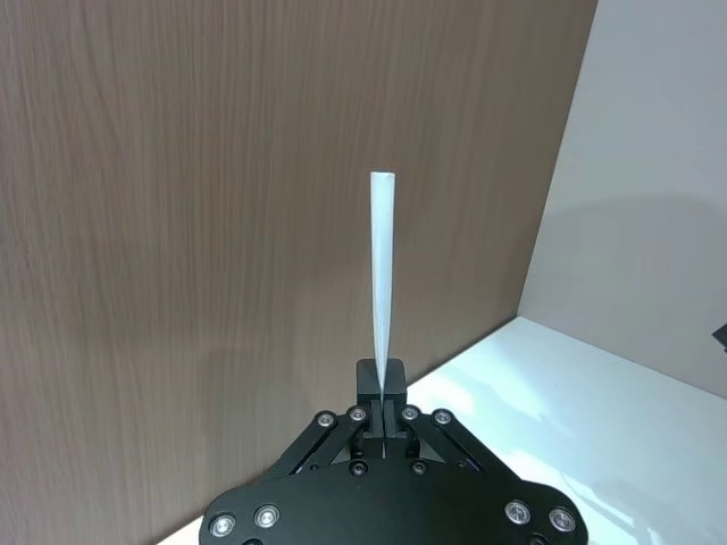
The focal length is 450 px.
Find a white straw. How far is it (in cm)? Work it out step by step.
Position in the image: (382, 181)
Opposite edges: (382, 173), (382, 392)
Size in pixels = 392 − 173 = 219 px
Real size ≈ 7.8 cm
Distance = focal length × real size / size in pixels = 450 × 7.8 / 219 = 16.0 cm
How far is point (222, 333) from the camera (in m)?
0.327
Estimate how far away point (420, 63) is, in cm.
39.6
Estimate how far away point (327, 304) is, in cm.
40.9
